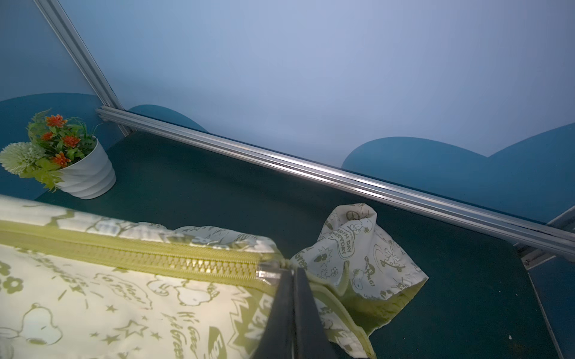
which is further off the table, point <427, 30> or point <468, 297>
Point <427, 30>.
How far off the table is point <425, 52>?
32.8 cm.
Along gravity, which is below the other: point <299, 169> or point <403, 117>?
Point <299, 169>.
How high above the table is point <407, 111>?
23.8 cm.
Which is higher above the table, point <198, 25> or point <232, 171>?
Point <198, 25>.
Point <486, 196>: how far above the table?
10.0 cm.
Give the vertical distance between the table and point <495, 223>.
8.8 cm.
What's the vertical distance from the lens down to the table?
43.3 cm.
